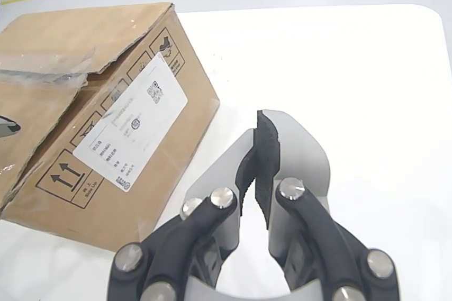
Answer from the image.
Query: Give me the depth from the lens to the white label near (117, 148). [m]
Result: 0.238 m
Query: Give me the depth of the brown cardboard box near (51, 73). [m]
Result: 0.237 m
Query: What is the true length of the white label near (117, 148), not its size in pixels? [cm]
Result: 12.6 cm
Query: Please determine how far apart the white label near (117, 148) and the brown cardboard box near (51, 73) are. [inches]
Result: 3.8 in
